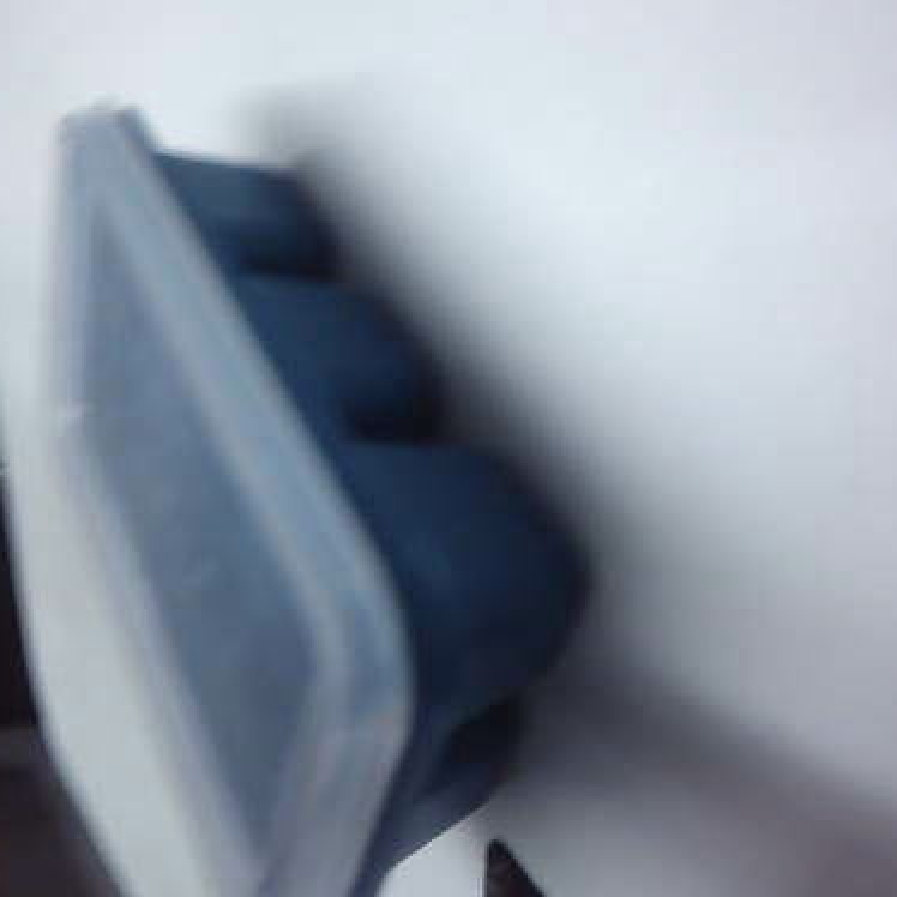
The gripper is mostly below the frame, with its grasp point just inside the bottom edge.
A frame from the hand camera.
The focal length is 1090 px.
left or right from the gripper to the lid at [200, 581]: Left.
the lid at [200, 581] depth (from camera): 15.6 centimeters.
